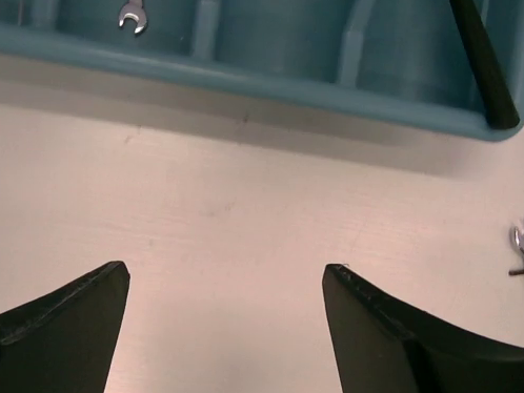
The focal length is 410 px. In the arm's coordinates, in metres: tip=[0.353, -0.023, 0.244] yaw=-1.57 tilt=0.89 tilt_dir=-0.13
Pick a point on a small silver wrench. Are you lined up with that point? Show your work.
Small silver wrench: at (134, 1)
Where the gripper would land if it went straight down: (195, 242)
Gap right in the image ≈ -0.052 m
Gap up in the image ≈ 0.198 m
Image right, in the arm's axes = (cos(yaw), sin(yaw)) = (cos(-1.57), sin(-1.57)) = (0.001, -1.000)
Image up, in the arm's axes = (-sin(yaw), cos(yaw)) = (1.000, 0.001)
Move = gap right * image right + gap up * image up = -0.052 * (0.001, -1.000) + 0.198 * (1.000, 0.001) = (0.198, 0.052) m
New position = tip + move = (0.353, -0.023) + (0.198, 0.052) = (0.551, 0.029) m
Distance to move = sqrt(0.198^2 + 0.052^2) = 0.205 m
Lined up (within 0.02 m)? 0.205 >= 0.02, so no
